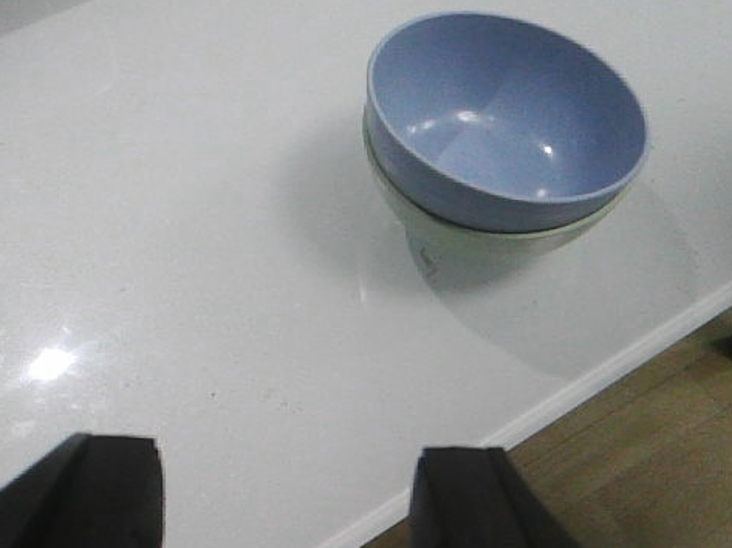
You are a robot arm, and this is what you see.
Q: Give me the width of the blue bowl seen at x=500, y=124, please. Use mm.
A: 132 mm
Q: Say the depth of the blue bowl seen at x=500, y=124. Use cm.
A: 41.3 cm
